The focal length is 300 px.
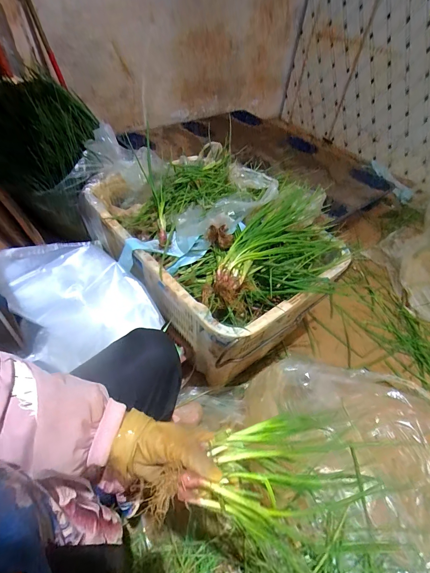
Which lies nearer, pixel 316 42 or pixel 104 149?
pixel 104 149

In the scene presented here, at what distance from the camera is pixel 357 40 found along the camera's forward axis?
5.477ft

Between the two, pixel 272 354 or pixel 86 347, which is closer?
pixel 86 347

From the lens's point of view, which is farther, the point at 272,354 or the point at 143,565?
the point at 272,354

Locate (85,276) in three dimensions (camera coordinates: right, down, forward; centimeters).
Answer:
(-34.8, -2.8, 81.0)

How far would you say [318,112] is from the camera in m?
1.972

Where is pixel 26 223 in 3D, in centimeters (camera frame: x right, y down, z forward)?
(-57.0, -18.9, 90.9)

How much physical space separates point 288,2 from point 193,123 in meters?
0.796

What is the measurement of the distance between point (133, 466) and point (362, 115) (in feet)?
7.072

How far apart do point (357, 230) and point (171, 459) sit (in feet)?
4.317

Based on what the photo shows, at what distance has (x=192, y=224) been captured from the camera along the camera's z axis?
2.437ft

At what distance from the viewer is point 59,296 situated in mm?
743

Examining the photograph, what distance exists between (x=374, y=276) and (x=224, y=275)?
2.977 feet

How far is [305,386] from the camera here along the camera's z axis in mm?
823

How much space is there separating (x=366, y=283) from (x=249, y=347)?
0.777 m

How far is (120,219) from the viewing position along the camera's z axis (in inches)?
34.75

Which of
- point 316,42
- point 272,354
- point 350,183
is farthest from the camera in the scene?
point 316,42

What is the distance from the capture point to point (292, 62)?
1.874 m

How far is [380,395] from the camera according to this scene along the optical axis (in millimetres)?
854

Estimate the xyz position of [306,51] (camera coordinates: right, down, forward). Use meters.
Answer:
(0.560, -1.438, 1.842)

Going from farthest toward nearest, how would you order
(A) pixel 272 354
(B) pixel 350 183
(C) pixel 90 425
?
(B) pixel 350 183 → (A) pixel 272 354 → (C) pixel 90 425

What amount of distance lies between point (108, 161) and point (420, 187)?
1787 millimetres

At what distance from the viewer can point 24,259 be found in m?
0.792
